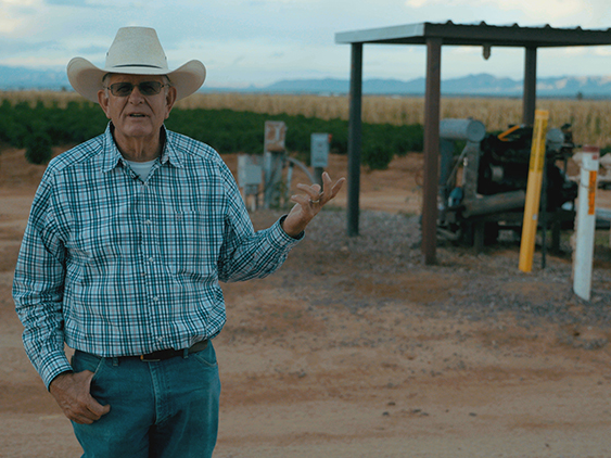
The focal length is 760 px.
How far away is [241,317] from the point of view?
653 centimetres

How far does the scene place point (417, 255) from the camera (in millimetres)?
9017

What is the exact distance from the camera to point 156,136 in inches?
92.8

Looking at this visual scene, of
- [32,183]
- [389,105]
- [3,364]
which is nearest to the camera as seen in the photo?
[3,364]

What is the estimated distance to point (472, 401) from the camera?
186 inches

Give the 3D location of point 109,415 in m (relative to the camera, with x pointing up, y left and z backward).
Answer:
(-0.55, 0.58, -2.25)

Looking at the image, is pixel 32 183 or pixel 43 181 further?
pixel 32 183

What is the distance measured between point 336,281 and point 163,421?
18.1 ft

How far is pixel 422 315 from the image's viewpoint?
258 inches

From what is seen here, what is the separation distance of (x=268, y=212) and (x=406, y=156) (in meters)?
12.0

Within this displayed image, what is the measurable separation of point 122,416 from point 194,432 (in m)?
0.23

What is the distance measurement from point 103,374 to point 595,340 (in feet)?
15.2

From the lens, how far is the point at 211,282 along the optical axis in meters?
2.39

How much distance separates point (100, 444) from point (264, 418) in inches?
87.6

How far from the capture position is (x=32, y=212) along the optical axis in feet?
7.32

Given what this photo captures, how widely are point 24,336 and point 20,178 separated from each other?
57.5 ft

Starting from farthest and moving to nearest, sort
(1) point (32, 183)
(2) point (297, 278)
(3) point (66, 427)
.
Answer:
(1) point (32, 183)
(2) point (297, 278)
(3) point (66, 427)

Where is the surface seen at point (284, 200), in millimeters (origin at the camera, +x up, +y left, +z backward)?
(455, 326, -12047)

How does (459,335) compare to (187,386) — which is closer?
(187,386)

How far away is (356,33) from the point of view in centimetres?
975

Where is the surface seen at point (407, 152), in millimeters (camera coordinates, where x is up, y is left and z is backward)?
(2324, -3098, -23127)

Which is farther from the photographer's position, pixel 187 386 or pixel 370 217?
pixel 370 217

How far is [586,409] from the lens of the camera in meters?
4.58
